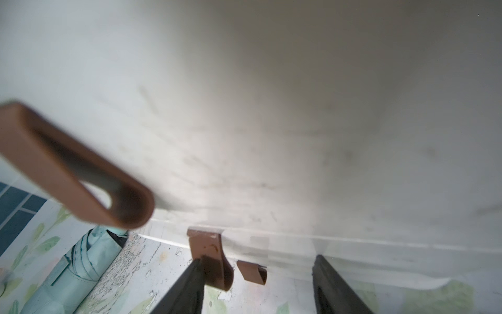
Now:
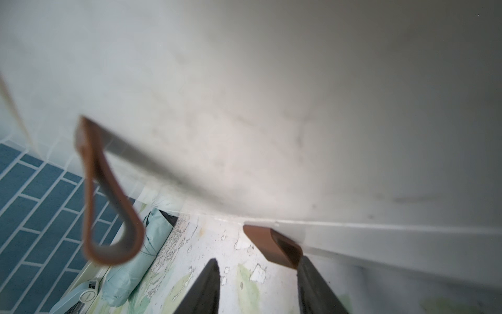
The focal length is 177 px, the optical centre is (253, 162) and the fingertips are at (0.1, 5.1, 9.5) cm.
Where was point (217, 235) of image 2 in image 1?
[182, 260]
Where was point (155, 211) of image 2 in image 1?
[102, 232]
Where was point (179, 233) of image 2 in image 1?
[132, 256]
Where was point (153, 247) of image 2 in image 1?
[96, 272]
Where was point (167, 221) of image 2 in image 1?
[116, 243]
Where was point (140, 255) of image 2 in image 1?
[79, 282]
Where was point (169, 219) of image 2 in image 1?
[118, 241]
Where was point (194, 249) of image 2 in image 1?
[155, 273]
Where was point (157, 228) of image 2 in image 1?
[103, 251]
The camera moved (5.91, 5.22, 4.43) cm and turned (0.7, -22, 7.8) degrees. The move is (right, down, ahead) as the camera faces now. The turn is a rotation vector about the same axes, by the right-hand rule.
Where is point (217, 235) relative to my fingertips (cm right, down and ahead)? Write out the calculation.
Same point in image 1: (182, 260)
Lens distortion: small
Without the rotation = (182, 260) rotated by (-0.7, 22, -7.8) degrees = (266, 261)
Parallax in x = 266 - 217 = 49 px
Pixels from centre = 266 - 253 = 13 px
Depth = (focal length · move right - pixels from centre · move ahead) / parallax = (177 · 5.91 - 13 · 4.43) / 49 = (1046.07 - 57.59) / 49 = 988.48 / 49 = 20.2 cm
Right of the camera ≈ -4.2 cm
Down from the camera ≈ 7.8 cm
From the fingertips = (right, down, depth) - fingertips = (-4.2, 7.8, 20.2) - (0.1, 5.1, 9.5) = (-4.3, 2.7, 10.7) cm
Would closing now pinch that exact spot? no
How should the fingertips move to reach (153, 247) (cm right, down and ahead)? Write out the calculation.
Same point in image 1: (96, 272)
Lens distortion: small
Without the rotation = (96, 272) rotated by (-0.7, 22, -7.8) degrees = (201, 265)
Parallax in x = 201 - 153 = 48 px
Pixels from centre = 201 - 253 = -52 px
Depth = (focal length · move right - pixels from centre · move ahead) / parallax = (177 · 5.91 - (-52) · 4.43) / 48 = (1046.07 - (-230.36)) / 48 = 1276.43 / 48 = 26.6 cm
Right of the camera ≈ -15.1 cm
Down from the camera ≈ 12.0 cm
From the fingertips = (right, down, depth) - fingertips = (-15.1, 12.0, 26.6) - (0.1, 5.1, 9.5) = (-15.2, 6.9, 17.1) cm
Would closing now pinch that exact spot? no
